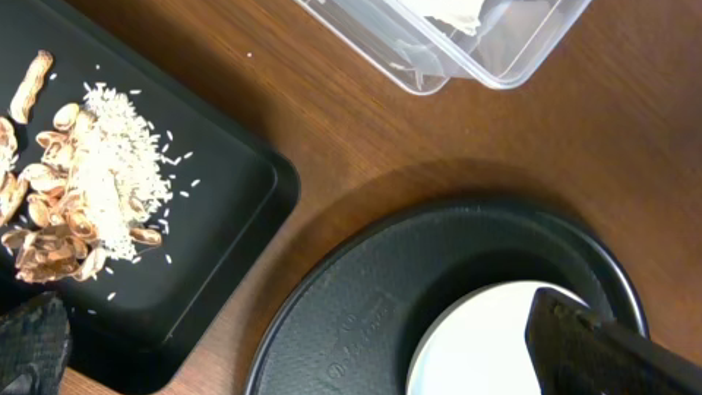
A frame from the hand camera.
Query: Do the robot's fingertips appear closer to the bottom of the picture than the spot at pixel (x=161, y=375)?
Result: no
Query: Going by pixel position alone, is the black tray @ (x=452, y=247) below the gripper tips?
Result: no
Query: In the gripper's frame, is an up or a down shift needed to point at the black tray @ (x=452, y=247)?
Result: down
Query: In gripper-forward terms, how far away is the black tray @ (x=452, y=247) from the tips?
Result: 0.238 m
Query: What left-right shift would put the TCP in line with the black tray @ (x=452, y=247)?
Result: 0.121 m right
